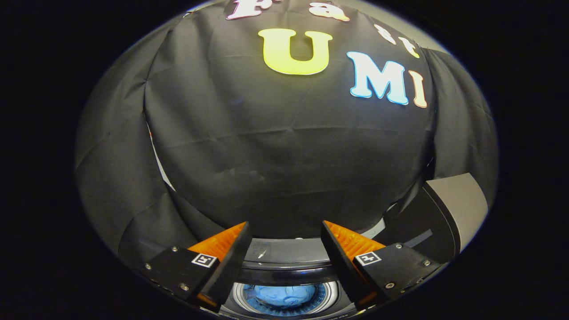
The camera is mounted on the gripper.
Question: the spot at column 263, row 145 further than 0.3 meters from cam
Answer: Yes

Question: From the camera, how far is the spot at column 229, row 171? Roughly is fine.
Answer: Approximately 0.60 meters

Question: Could you estimate how far the spot at column 329, row 127 is from the camera? Roughly is fine.
Answer: Approximately 0.59 meters

Question: Which sits in front relative to the camera, the spot at column 361, row 189 or the spot at column 376, row 71?
Answer: The spot at column 376, row 71

Question: which one closer to camera, the spot at column 277, row 68 or the spot at column 376, row 102?
Answer: The spot at column 277, row 68

Question: Judging from the image, how far is the spot at column 361, row 189 from the spot at column 277, row 68? Roughly is fine.
Answer: Approximately 0.81 meters

